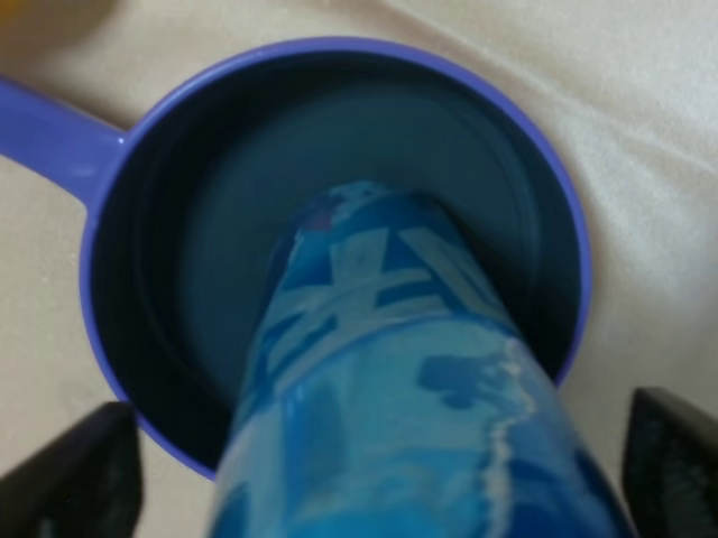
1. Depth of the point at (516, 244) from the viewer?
Roughly 23.3 centimeters
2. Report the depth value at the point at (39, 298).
Roughly 23.3 centimeters
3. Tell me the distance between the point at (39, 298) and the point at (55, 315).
Roughly 0.8 centimeters
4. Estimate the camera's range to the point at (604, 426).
Roughly 26.1 centimeters
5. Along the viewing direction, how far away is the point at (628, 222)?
Roughly 23.5 centimeters
